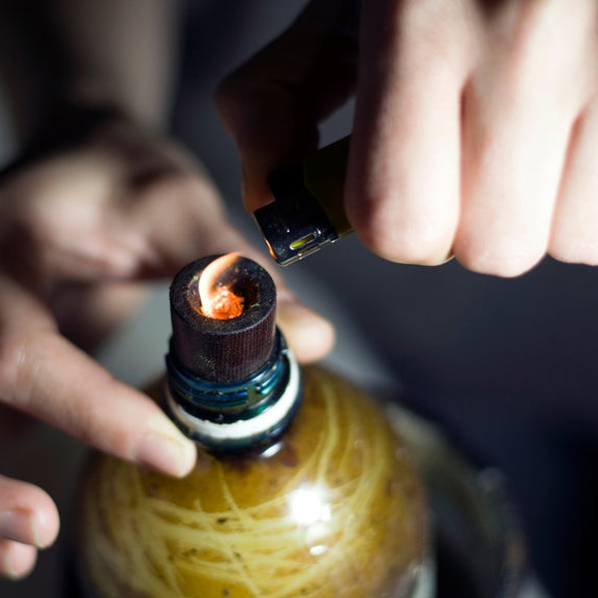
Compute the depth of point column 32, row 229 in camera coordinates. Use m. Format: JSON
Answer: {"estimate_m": 0.383}
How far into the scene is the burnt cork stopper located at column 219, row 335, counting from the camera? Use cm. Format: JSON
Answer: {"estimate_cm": 25.8}
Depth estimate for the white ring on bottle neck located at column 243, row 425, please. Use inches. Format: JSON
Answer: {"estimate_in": 11.3}
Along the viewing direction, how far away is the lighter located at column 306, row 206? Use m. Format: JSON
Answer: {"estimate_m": 0.265}
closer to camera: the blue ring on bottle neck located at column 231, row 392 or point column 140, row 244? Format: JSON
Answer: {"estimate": "blue ring on bottle neck located at column 231, row 392"}
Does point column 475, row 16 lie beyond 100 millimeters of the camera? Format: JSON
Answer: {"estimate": true}
